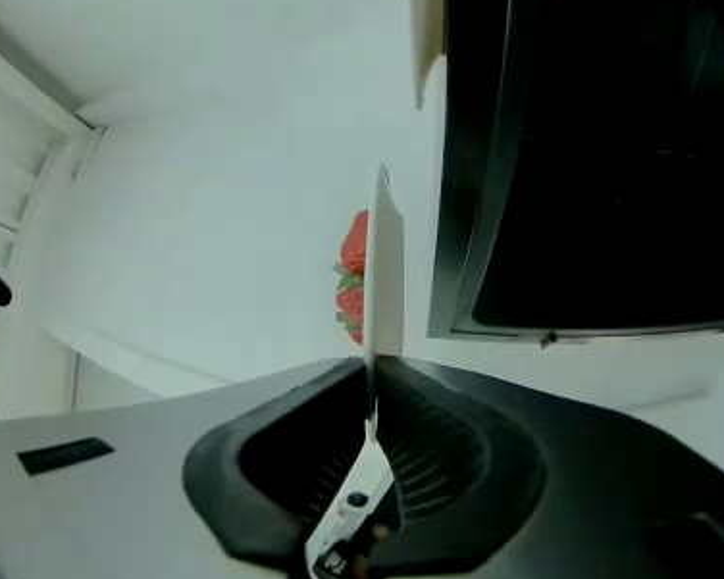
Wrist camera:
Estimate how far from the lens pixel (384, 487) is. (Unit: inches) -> Roughly 28.6 in.
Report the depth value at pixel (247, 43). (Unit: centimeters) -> Depth: 64.4 cm.
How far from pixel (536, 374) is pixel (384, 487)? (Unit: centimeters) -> Roughly 48.0 cm in a straight line.
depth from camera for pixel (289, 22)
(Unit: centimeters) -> Somewhere near 56.9 cm.
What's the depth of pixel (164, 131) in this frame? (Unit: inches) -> Pixel (164, 131) sits about 37.6 in away.
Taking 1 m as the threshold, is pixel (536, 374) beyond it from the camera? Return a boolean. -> False
